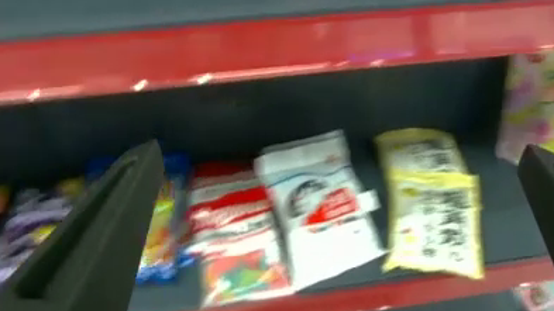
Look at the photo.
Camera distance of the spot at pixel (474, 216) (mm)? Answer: ~668 mm
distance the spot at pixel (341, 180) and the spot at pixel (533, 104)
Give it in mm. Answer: ~333 mm
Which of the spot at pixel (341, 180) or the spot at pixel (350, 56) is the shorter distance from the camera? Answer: The spot at pixel (350, 56)
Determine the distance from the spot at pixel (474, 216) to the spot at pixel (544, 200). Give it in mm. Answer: ~610 mm
